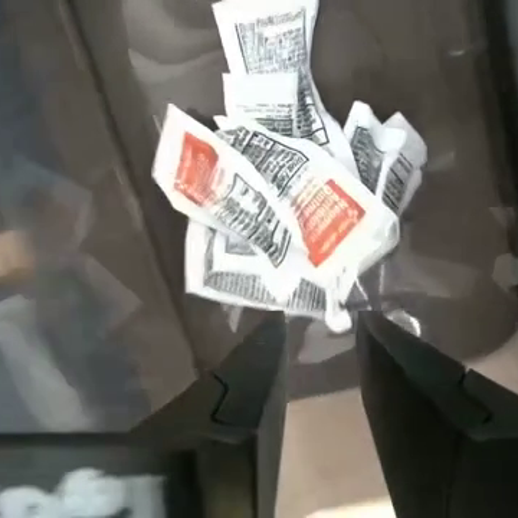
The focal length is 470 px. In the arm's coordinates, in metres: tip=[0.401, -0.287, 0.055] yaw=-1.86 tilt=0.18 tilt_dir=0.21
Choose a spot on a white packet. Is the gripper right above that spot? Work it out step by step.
White packet: at (210, 182)
Going straight down, the gripper lands at: (331, 293)
Offset right in the picture ≈ -0.037 m
Offset up in the picture ≈ 0.034 m
Picture right, in the arm's axes = (cos(yaw), sin(yaw)) = (cos(-1.86), sin(-1.86)) = (-0.285, -0.958)
Picture up, in the arm's axes = (-sin(yaw), cos(yaw)) = (0.958, -0.285)
Move = offset right · picture right + offset up · picture up = -0.037 · (-0.285, -0.958) + 0.034 · (0.958, -0.285) = (0.043, 0.026) m
Target = tip + move = (0.401, -0.287) + (0.043, 0.026) = (0.444, -0.261) m
Length of the move = √(0.043² + 0.026²) = 0.050 m
Lined up (within 0.02 m)? 0.050 ≥ 0.02, so no
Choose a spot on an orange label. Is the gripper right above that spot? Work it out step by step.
Orange label: at (328, 213)
Going straight down, the gripper lands at: (331, 293)
Offset right in the picture ≈ -0.001 m
Offset up in the picture ≈ 0.025 m
Picture right, in the arm's axes = (cos(yaw), sin(yaw)) = (cos(-1.86), sin(-1.86)) = (-0.285, -0.958)
Picture up, in the arm's axes = (-sin(yaw), cos(yaw)) = (0.958, -0.285)
Move = offset right · picture right + offset up · picture up = -0.001 · (-0.285, -0.958) + 0.025 · (0.958, -0.285) = (0.024, -0.006) m
Target = tip + move = (0.401, -0.287) + (0.024, -0.006) = (0.425, -0.293) m
Length of the move = √(0.024² + (-0.006)²) = 0.025 m
Lined up (within 0.02 m)? 0.025 ≥ 0.02, so no
